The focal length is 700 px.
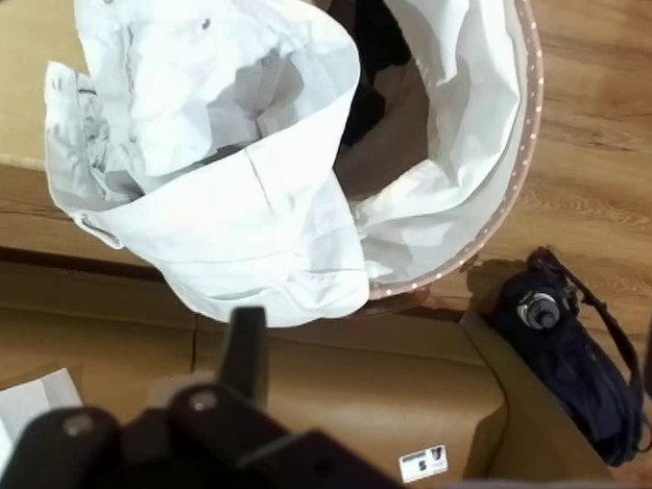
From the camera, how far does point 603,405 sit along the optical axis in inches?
49.91

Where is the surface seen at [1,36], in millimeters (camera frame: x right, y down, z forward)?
(-372, -238, 817)

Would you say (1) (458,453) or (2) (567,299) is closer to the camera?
(1) (458,453)

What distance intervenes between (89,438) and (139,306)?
1.173 meters

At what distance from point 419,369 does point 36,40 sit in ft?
2.722

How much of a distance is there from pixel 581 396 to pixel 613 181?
1.841 ft

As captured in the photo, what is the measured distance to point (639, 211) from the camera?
164.8 centimetres

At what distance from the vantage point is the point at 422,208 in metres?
0.672

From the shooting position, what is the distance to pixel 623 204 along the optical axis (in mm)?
1637

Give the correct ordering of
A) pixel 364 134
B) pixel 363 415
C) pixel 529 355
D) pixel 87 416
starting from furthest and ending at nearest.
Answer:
pixel 529 355
pixel 363 415
pixel 364 134
pixel 87 416

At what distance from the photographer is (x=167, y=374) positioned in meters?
1.125

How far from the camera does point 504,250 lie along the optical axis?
163.0 cm

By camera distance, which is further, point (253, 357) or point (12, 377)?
point (12, 377)

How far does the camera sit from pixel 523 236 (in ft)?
5.333

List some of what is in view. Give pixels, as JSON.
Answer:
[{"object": "shorts", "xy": [258, 226]}]

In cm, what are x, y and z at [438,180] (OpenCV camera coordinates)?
(11.0, -6.3, 69.4)

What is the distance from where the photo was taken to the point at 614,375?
4.216ft

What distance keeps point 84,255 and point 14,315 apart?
0.292 meters
